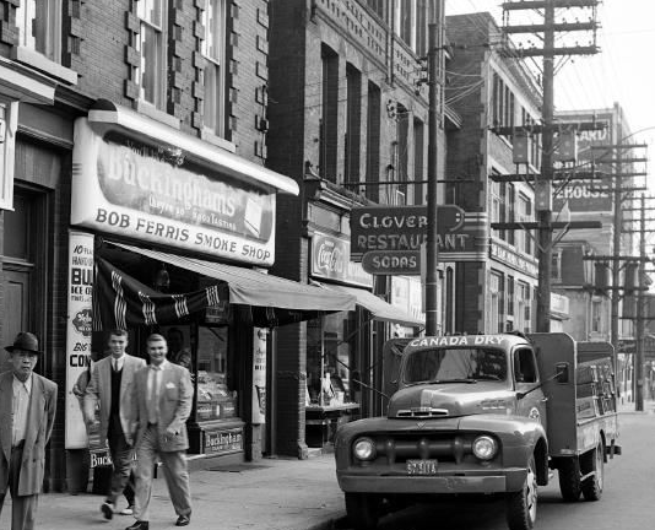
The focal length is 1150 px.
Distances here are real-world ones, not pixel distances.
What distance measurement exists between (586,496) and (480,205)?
21.3 m

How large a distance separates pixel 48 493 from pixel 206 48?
7.93 m

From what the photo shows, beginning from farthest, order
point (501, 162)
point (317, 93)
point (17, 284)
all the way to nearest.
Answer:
point (501, 162)
point (317, 93)
point (17, 284)

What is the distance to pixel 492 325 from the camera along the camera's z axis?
3879 cm

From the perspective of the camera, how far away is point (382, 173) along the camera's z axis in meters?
26.9

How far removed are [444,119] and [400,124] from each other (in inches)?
182

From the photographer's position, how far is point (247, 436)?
19.4 metres

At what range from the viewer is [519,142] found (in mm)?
37485

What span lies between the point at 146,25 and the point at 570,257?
125ft

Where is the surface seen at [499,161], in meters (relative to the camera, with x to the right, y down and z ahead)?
(5.90, -3.53, 39.87)

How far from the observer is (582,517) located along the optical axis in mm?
13454

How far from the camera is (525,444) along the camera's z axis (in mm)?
11579

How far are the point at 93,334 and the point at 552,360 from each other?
5.72 metres

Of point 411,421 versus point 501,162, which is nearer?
point 411,421

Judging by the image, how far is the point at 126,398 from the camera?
37.1 feet

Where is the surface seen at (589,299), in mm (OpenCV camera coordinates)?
(16422, 2211, 72572)

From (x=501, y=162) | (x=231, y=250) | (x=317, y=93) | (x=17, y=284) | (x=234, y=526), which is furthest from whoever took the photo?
(x=501, y=162)

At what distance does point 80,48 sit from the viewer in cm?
1456

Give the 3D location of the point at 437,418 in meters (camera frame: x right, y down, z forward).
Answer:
(1.15, 1.61, 11.97)

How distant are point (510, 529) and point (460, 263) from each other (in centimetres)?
2487

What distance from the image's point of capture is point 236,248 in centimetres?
1879

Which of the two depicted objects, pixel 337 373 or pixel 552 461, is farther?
pixel 337 373

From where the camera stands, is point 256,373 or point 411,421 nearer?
point 411,421
